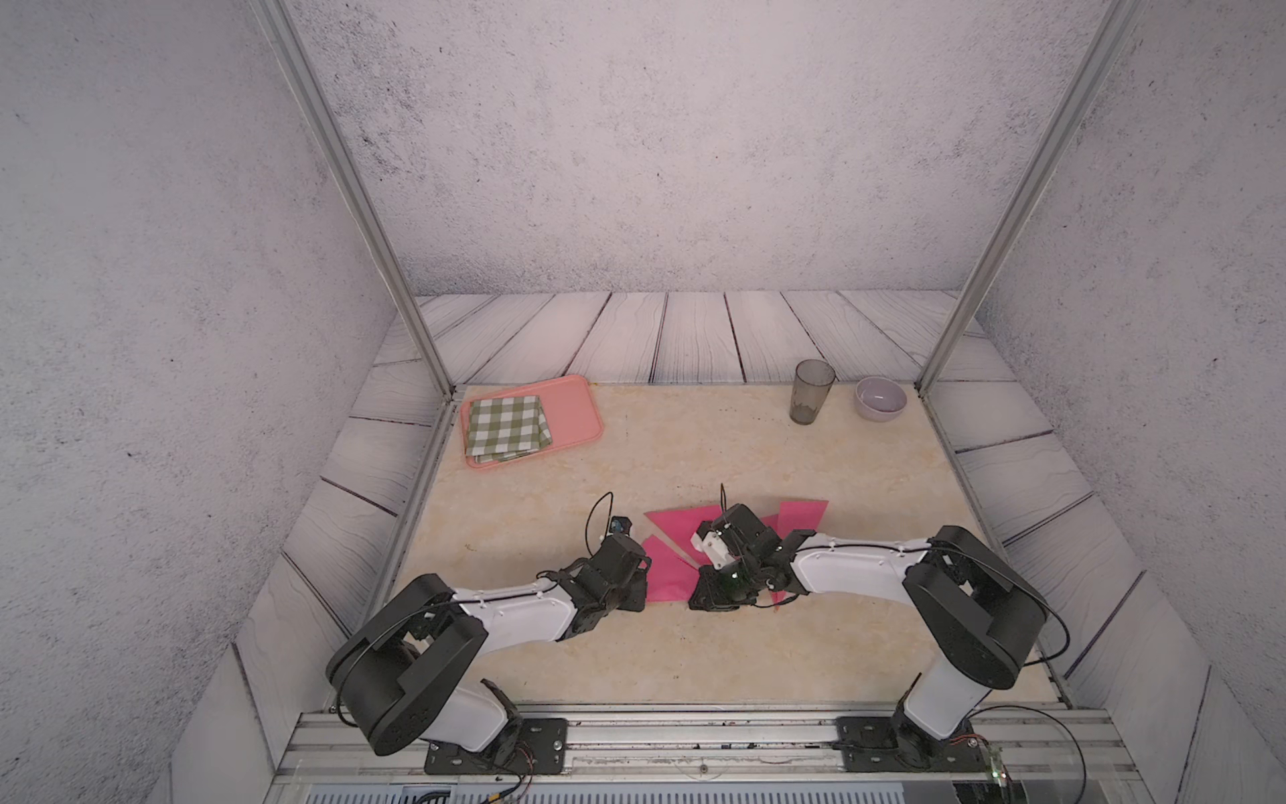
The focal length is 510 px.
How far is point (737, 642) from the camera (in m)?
0.851
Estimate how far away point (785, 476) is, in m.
1.072
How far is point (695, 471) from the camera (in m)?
1.077
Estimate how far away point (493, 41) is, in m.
0.755
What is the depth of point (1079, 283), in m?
0.819
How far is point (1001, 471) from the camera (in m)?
1.018
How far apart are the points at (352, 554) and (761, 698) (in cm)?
73.9
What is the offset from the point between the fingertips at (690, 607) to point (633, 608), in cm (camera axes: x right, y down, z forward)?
-9.6, -2.0, -5.7
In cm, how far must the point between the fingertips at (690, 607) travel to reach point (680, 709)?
15.5
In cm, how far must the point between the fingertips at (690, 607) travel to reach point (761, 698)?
17.4
